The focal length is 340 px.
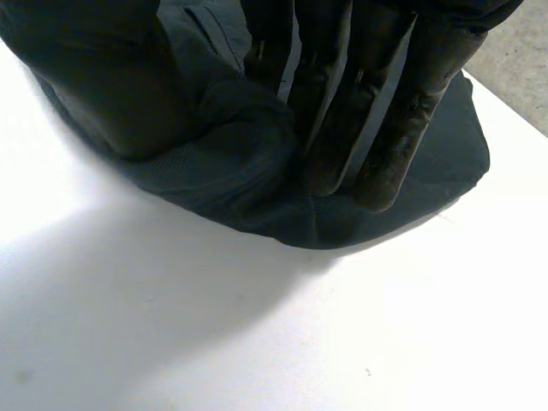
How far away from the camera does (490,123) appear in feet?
1.393

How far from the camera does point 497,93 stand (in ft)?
1.942

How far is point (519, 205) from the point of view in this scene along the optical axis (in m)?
0.279

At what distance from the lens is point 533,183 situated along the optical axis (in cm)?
34.0

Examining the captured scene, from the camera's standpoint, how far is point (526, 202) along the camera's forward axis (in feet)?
0.962

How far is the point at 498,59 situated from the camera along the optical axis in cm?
57.9

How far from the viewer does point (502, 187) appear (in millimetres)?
288

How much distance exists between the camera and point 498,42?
0.572 metres
